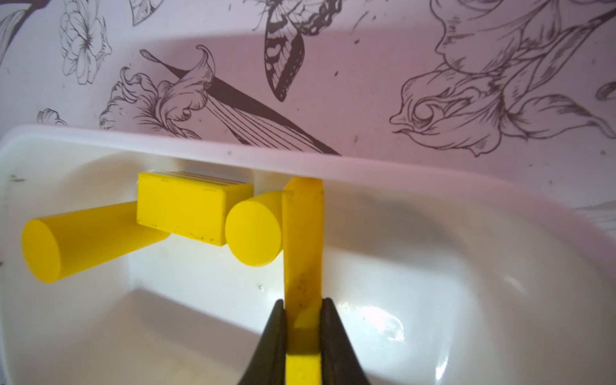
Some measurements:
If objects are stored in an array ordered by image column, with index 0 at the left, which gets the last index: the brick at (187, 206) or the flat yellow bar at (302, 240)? The flat yellow bar
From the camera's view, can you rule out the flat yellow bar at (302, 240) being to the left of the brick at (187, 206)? Yes
